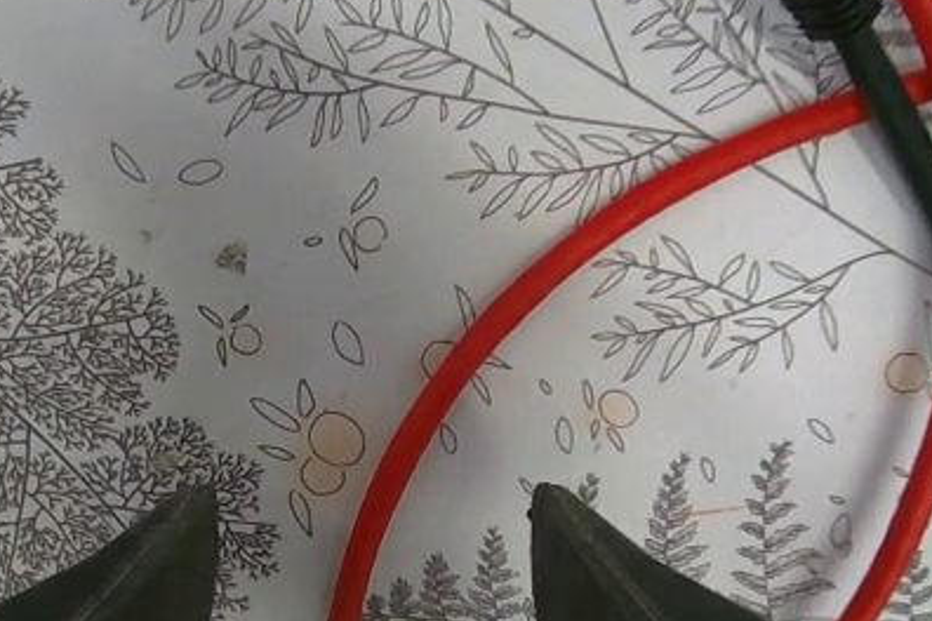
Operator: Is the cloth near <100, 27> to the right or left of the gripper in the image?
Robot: left
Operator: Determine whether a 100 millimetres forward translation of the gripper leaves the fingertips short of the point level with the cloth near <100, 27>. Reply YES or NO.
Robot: NO
